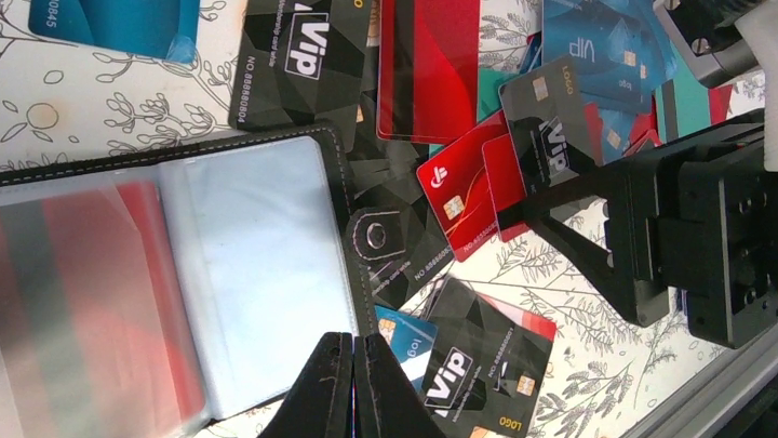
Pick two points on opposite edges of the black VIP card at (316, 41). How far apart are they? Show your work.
True size ≈ 5.2 cm
Opposite edges: (245, 29), (364, 49)
Size in pixels = √((364 − 245)² + (49 − 29)²) = 121 px
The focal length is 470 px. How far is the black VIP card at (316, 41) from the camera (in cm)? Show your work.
Distance = focal length × true size ÷ size in pixels = 470 × 5.2 ÷ 121 = 20.2 cm
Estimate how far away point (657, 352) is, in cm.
29.7
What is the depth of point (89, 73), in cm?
16.2
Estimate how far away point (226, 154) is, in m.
0.173
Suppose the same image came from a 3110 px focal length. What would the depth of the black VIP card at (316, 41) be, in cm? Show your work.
Distance = focal length × true size ÷ size in pixels = 3110 × 5.2 ÷ 121 = 133.7 cm
